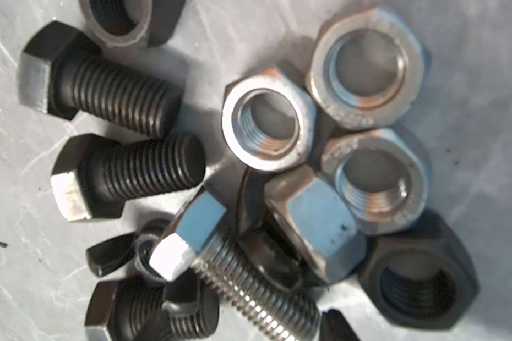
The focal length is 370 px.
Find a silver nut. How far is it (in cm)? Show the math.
Position in the image: (361, 110)
Edge pixels: (308, 87), (422, 55)
Size in the image = √((422 − 308)² + (87 − 55)²) = 118 px
Actual size ≈ 2.4 cm
Depth = focal length × actual size ÷ size in the image = 370 × 2.4 ÷ 118 = 7.5 cm
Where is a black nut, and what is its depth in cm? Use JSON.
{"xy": [419, 285], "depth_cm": 9.4}
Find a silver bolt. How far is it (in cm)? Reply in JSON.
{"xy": [196, 246], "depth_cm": 9.5}
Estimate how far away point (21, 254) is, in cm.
15.9
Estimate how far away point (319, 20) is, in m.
0.091
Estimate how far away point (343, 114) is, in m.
0.083
